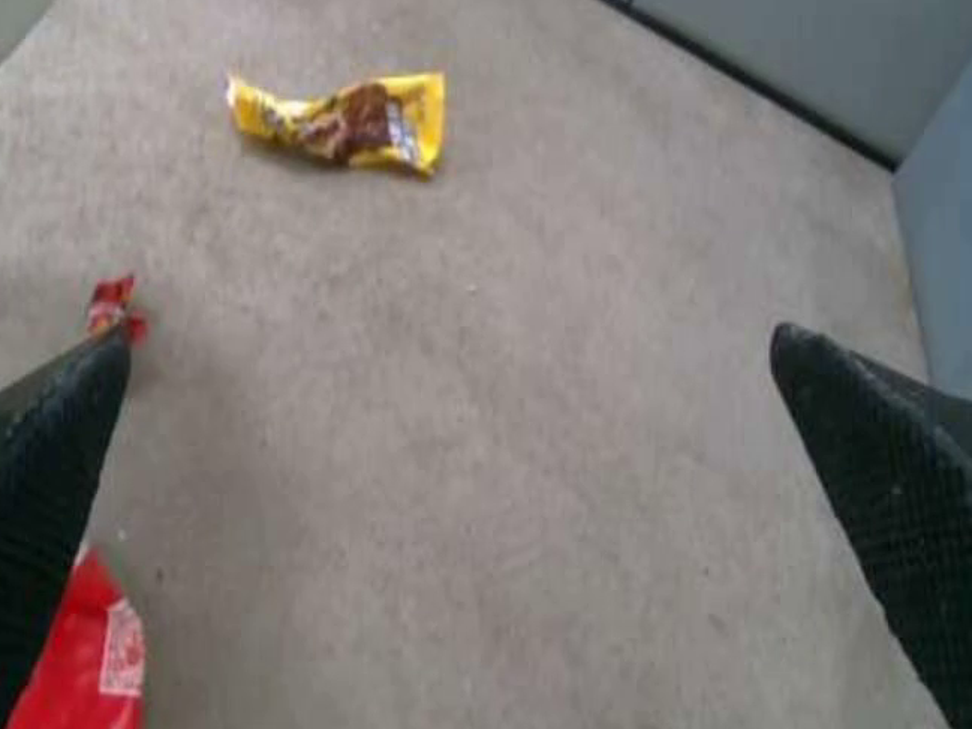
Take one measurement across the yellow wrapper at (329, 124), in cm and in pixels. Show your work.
Actual span ≈ 18.6 cm
Edges: (235, 124), (442, 124)
Apparent span = 442 − 235 = 207 px
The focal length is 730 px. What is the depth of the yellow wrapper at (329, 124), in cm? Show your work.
Distance = focal length × actual span / apparent span = 730 × 18.6 / 207 = 65.6 cm
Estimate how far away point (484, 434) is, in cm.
52.0
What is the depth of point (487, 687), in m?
0.41
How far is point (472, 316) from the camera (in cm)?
59.5
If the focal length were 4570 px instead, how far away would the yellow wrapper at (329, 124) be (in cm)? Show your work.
Distance = focal length × actual span / apparent span = 4570 × 18.6 / 207 = 410.6 cm
